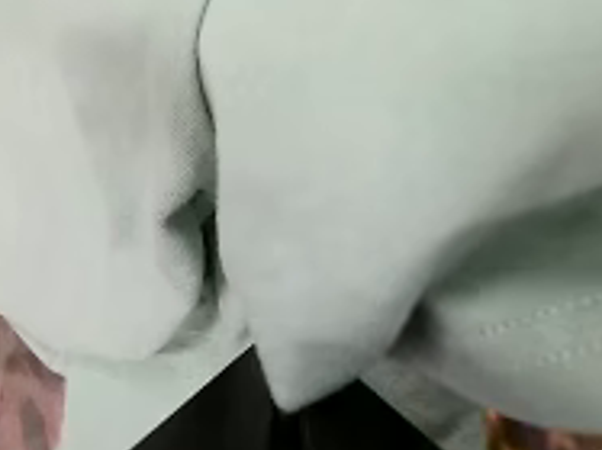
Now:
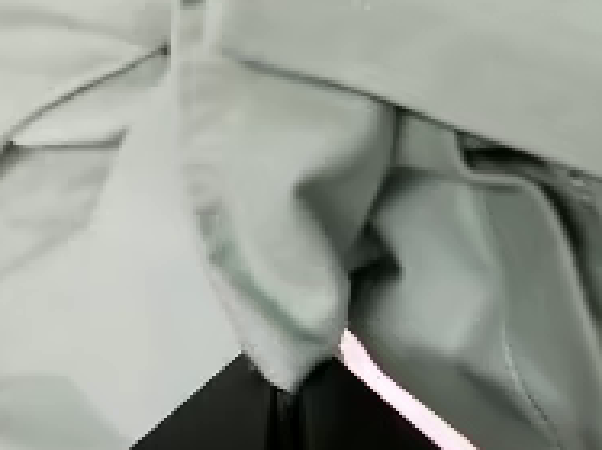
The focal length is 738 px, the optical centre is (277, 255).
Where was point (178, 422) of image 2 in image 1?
on the gripper
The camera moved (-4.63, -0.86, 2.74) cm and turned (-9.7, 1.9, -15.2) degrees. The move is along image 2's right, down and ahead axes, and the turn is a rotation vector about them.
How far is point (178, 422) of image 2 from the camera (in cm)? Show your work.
In image 1: it moves with the camera, so can't triangulate
Depth: about 14.0 cm
